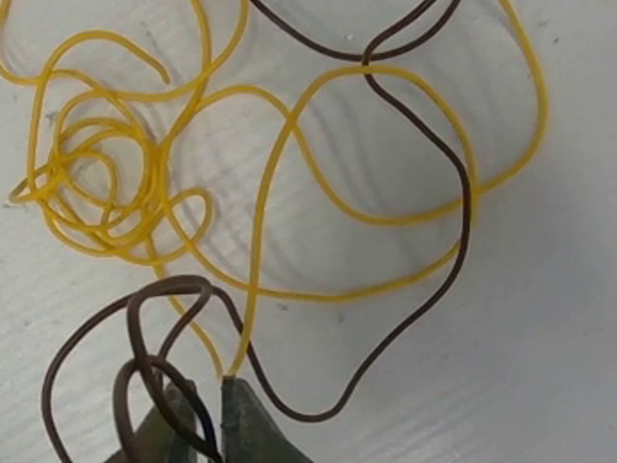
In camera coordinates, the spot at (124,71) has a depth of 217 mm.
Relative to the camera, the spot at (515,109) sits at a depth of 216 mm.
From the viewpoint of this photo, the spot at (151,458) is 96 mm away.
